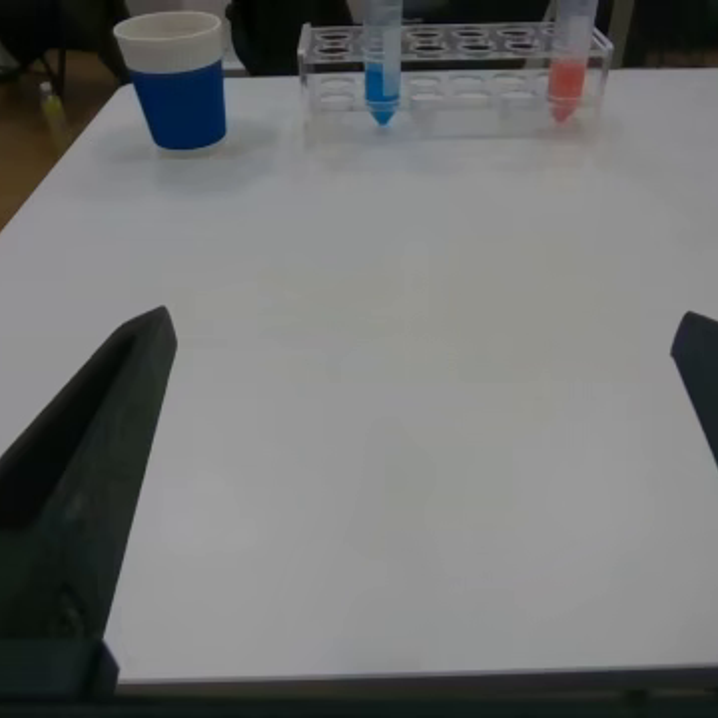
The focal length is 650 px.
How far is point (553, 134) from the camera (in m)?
0.528
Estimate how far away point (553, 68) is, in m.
0.498
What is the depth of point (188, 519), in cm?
26.0
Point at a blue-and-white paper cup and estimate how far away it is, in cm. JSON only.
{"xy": [170, 40], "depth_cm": 44.0}
